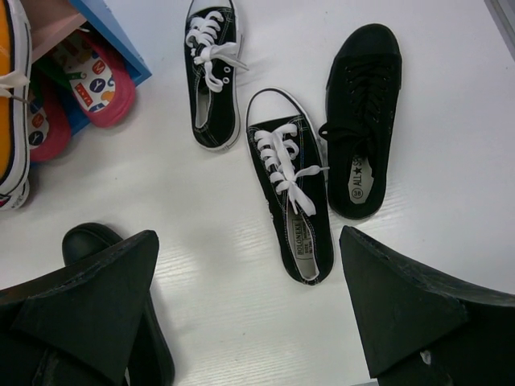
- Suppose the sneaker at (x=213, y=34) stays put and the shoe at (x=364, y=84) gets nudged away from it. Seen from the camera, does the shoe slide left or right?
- right
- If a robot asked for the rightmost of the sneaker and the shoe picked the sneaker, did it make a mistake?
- yes
